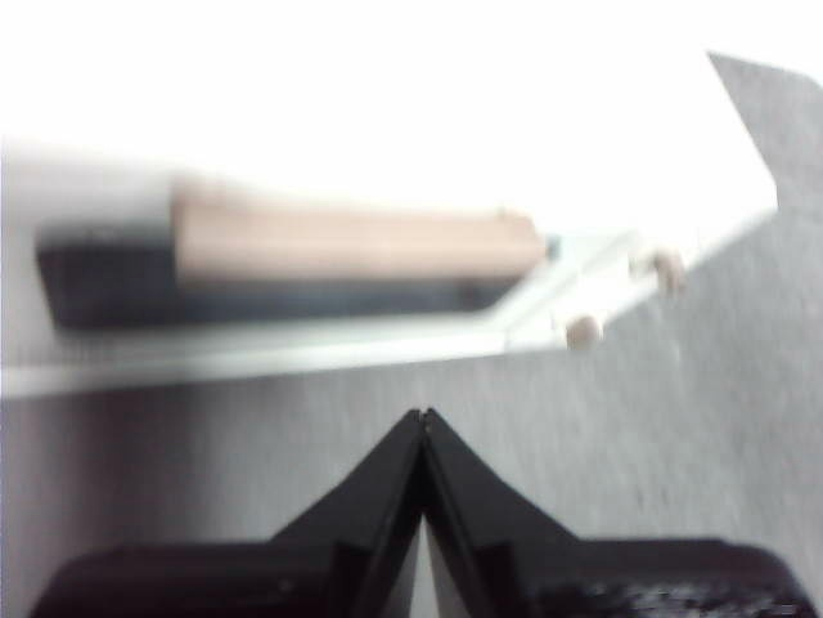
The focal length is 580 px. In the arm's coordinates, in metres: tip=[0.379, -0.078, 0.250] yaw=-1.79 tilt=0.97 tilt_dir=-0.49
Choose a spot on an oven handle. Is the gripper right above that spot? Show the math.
Oven handle: at (352, 245)
Spot straight below the gripper: (259, 587)
Gap right in the picture ~ -0.010 m, after correcting for the viewing angle (in raw pixels, the point is right of the landing spot)
Gap up in the picture ~ 0.085 m
Picture right, in the arm's axes = (cos(yaw), sin(yaw)) = (cos(-1.79), sin(-1.79)) = (-0.217, -0.976)
Picture up, in the arm's axes = (-sin(yaw), cos(yaw)) = (0.976, -0.217)
Move = gap right * picture right + gap up * picture up = -0.010 * (-0.217, -0.976) + 0.085 * (0.976, -0.217) = (0.085, -0.009) m
New position = tip + move = (0.379, -0.078) + (0.085, -0.009) = (0.464, -0.087) m
Length of the move = sqrt(0.085**2 + (-0.009)**2) = 0.085 m
Lined up (within 0.02 m)? 0.085 >= 0.02, so no
